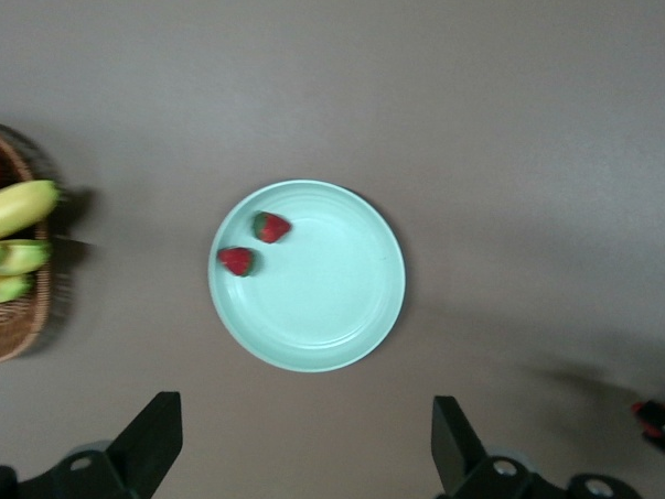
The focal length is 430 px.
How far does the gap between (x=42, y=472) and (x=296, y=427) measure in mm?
358

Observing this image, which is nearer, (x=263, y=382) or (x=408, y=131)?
(x=408, y=131)

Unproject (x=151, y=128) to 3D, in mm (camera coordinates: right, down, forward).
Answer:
(-189, -127, 449)

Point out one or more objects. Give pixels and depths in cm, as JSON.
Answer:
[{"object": "plate", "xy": [331, 303], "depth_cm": 45.0}]

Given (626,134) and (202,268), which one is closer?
(626,134)

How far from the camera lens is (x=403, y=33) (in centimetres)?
39.9

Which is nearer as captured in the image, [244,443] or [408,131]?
[408,131]

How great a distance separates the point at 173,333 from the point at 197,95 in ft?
0.86

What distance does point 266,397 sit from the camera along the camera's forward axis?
48.8cm

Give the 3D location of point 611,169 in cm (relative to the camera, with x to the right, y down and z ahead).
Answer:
(26.0, -7.5, 39.5)

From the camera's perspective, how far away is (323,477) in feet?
1.63

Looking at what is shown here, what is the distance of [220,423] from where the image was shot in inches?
19.81

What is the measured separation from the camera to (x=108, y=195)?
1.538 ft

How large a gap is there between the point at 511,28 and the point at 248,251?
1.061 feet

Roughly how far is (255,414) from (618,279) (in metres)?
0.41

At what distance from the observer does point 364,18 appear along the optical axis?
0.40 m

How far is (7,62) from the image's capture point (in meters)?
0.46

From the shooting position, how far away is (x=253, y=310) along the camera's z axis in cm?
46.2
